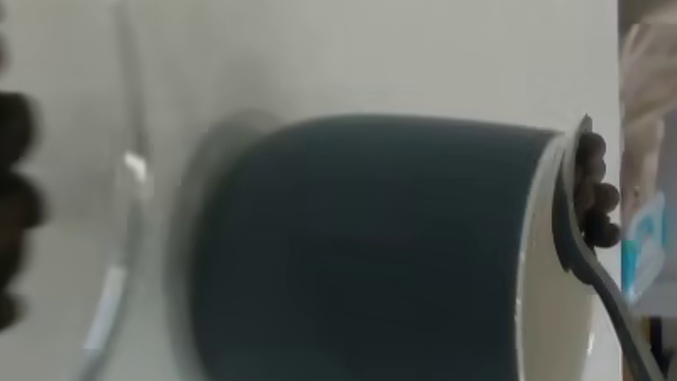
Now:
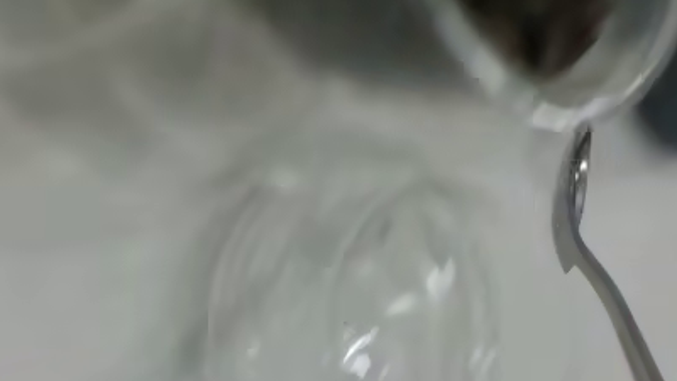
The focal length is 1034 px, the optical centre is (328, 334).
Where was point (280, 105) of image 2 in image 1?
out of view
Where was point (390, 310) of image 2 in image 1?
out of view
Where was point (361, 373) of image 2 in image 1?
out of view
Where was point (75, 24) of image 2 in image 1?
out of view
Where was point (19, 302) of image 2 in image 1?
out of view
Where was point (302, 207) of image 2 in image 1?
out of view
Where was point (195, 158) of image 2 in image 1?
out of view
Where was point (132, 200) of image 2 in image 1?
out of view
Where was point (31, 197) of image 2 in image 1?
out of view
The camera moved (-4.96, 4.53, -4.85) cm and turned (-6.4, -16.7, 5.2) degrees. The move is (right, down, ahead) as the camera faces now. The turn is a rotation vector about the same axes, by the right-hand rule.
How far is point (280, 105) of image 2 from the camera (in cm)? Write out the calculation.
Same point in image 1: out of view, so can't triangulate
Depth ≈ 21.3 cm
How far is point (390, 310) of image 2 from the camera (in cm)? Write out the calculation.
Same point in image 1: out of view, so can't triangulate
Depth ≈ 23.9 cm
